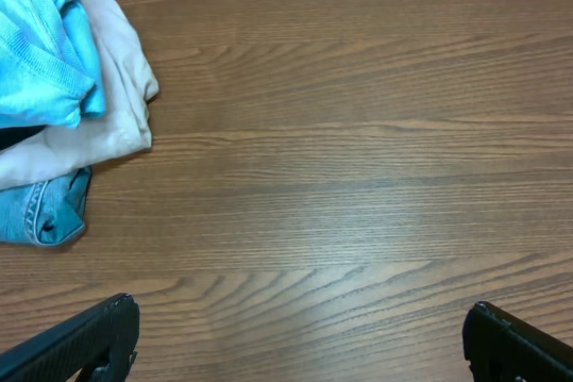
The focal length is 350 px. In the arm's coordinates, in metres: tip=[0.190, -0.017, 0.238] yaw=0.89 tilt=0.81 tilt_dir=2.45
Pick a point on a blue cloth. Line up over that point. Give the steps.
Blue cloth: pixel (24, 214)
Where the gripper would land: (296, 318)
Offset right in the image ≈ -0.254 m
Offset up in the image ≈ 0.086 m
Image right, in the arm's axes = (cos(yaw), sin(yaw)) = (cos(0.89), sin(0.89)) = (0.629, 0.777)
Image up, in the arm's axes = (-sin(yaw), cos(yaw)) = (-0.777, 0.629)
Move = offset right × image right + offset up × image up = -0.254 × (0.629, 0.777) + 0.086 × (-0.777, 0.629) = (-0.227, -0.143) m
Target = tip + move = (0.190, -0.017) + (-0.227, -0.143) = (-0.037, -0.160) m
Distance to move = √((-0.227)² + (-0.143)²) = 0.268 m
Lined up before moving (within 0.02 m)? 0.268 ≥ 0.02, so no
